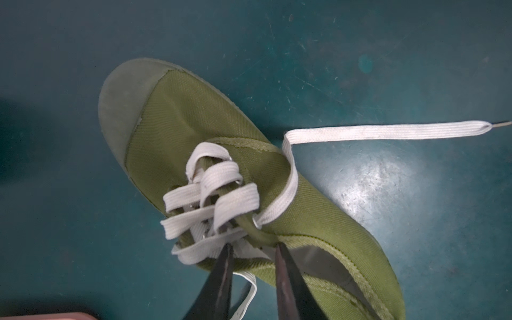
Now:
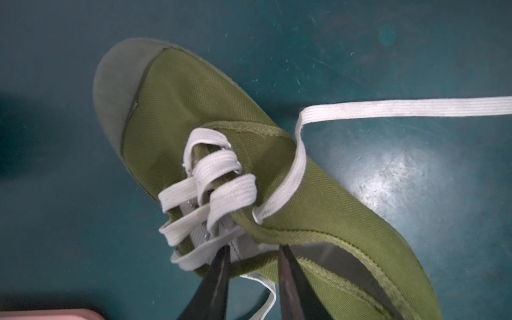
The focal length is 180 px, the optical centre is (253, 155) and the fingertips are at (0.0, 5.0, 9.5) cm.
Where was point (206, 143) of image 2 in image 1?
[211, 156]
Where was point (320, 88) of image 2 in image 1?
[308, 107]
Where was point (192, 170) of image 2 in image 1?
[194, 178]
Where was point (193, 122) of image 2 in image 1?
[195, 137]
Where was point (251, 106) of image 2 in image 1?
[247, 125]
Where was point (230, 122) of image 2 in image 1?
[230, 138]
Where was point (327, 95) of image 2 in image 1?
[314, 113]
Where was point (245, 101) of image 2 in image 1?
[242, 120]
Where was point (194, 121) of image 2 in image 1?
[195, 137]
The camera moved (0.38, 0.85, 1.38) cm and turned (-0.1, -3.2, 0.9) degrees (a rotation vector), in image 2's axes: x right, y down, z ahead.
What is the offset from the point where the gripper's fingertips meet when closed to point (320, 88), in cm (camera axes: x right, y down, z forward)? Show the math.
Match in image 1: (308, 107)
Lens distortion: small
Without the rotation = (308, 107) rotated by (0.1, 3.2, -0.9) degrees = (318, 105)
Shift in y = 105 − 88 = 17 px
Pixels from centre = 105 − 155 = -50 px
Depth = (focal length × move down − pixels from centre × move ahead) / shift = (180 × 0.85 − (-50) × 1.38) / 17 = (153 − (-69)) / 17 = 222 / 17 = 13.1 cm
Right of the camera ≈ 4.9 cm
Down from the camera ≈ -4.6 cm
From the fingertips = (right, down, depth) − fingertips = (4.9, -4.6, 13.1) − (0.0, 5.0, 9.5) = (4.9, -9.6, 3.6) cm
Would the fingertips close on that exact spot? no
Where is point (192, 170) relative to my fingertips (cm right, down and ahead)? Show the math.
Match in image 1: (194, 178)
Lens distortion: small
Without the rotation = (194, 178) rotated by (0.1, 3.2, -0.9) degrees = (205, 178)
Shift in x = 205 − 192 = 13 px
Pixels from centre = 205 − 253 = -48 px
Depth = (focal length × move right − pixels from centre × move ahead) / shift = (180 × 0.38 − (-48) × 1.38) / 13 = (68.4 − (-66.24)) / 13 = 134.64 / 13 = 10.4 cm
Right of the camera = (x − centre x) × depth / focal length = (192 − 253) × 10.4 / 180 = -3.5 cm
Down from the camera = (y − centre y) × depth / focal length = (170 − 155) × 10.4 / 180 = 0.9 cm
From the fingertips = (right, down, depth) − fingertips = (-3.5, 0.9, 10.4) − (0.0, 5.0, 9.5) = (-3.5, -4.1, 0.9) cm
Would the fingertips close on that exact spot? no
